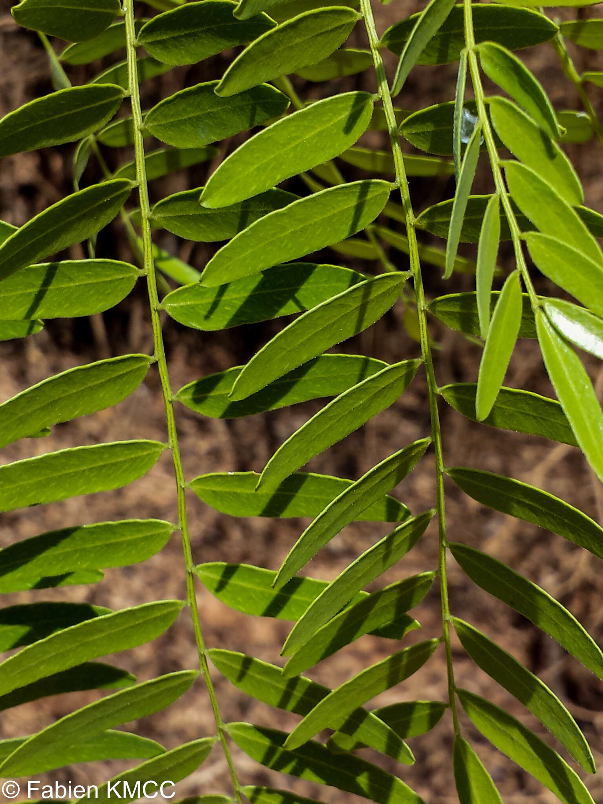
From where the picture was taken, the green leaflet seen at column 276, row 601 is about 0.17 m away.
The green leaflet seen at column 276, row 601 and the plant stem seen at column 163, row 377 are 0.04 m apart.
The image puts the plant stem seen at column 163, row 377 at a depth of 0.16 m.
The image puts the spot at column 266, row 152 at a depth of 0.15 m.
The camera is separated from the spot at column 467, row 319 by 0.16 m.
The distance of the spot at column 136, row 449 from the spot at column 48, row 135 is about 0.05 m.
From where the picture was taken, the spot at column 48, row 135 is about 0.16 m away.
